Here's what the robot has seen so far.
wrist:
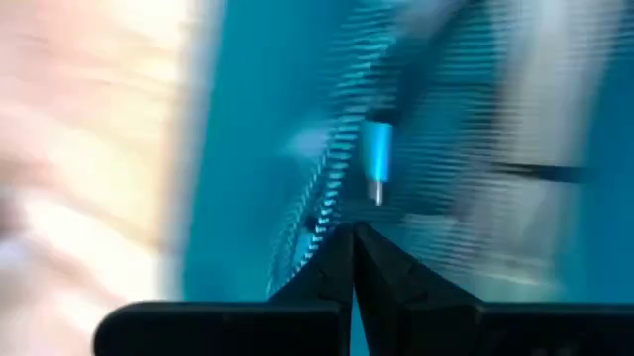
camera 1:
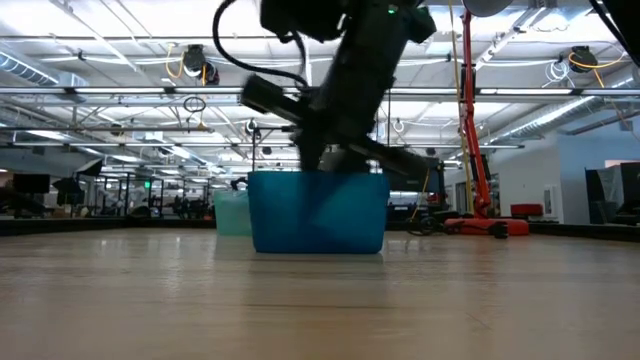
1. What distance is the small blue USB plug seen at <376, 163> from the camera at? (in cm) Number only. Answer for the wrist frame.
12.7
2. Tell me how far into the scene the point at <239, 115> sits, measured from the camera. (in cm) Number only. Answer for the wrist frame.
15.1
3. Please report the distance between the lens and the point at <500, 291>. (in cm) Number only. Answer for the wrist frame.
12.2
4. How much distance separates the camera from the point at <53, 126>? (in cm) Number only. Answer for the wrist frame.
19.5
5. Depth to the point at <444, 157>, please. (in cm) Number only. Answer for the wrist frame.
12.0
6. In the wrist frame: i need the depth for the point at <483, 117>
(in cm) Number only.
11.3
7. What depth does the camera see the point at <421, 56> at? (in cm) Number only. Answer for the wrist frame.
11.6
